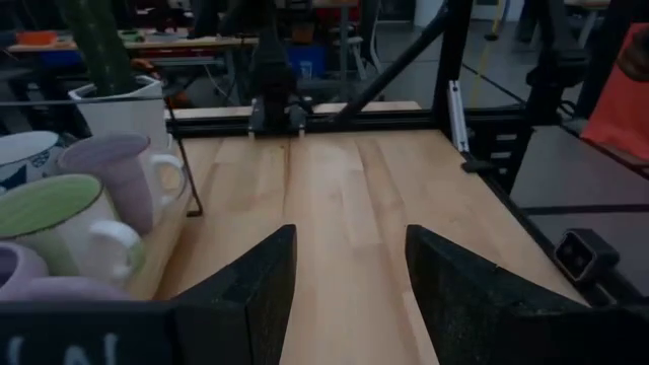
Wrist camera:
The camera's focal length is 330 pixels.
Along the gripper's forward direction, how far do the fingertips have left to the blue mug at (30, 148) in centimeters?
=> 23.3 cm
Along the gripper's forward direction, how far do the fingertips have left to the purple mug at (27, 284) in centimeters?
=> 6.5 cm
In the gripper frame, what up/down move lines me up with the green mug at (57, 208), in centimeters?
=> 6.2 cm down
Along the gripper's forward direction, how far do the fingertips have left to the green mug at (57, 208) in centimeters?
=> 16.7 cm
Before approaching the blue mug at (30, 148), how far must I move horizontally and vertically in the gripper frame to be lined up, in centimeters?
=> 31.9 cm to the left; 2.4 cm down
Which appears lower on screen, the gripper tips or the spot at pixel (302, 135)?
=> the gripper tips
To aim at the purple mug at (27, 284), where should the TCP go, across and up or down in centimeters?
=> 18.9 cm to the left; 6.7 cm down
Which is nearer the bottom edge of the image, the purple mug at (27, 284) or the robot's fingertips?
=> the purple mug at (27, 284)
